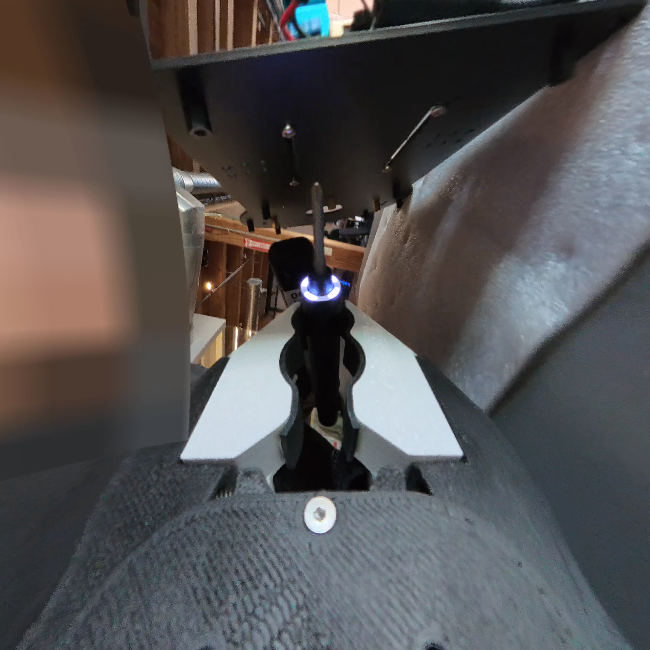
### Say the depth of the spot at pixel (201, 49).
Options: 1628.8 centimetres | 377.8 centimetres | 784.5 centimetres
377.8 centimetres

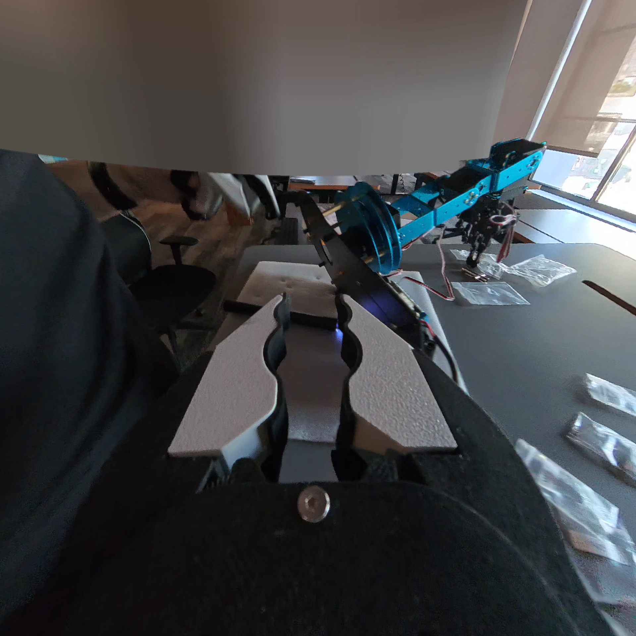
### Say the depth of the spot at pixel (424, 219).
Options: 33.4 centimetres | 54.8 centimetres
33.4 centimetres

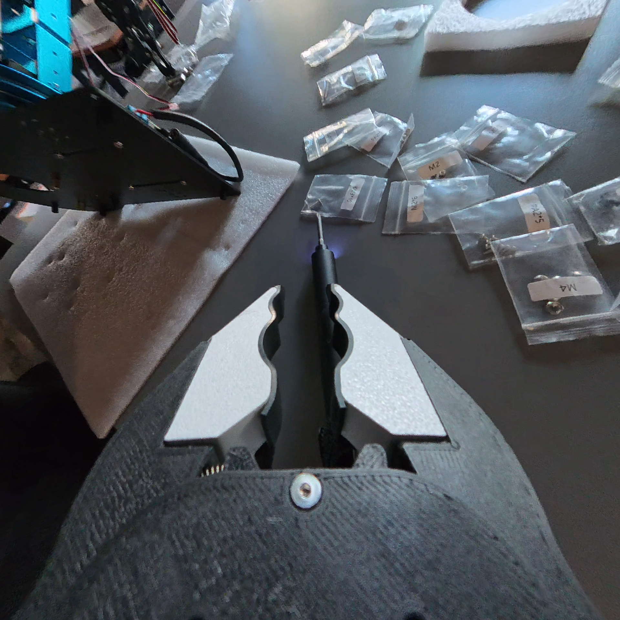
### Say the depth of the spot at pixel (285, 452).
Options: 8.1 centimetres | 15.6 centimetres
15.6 centimetres

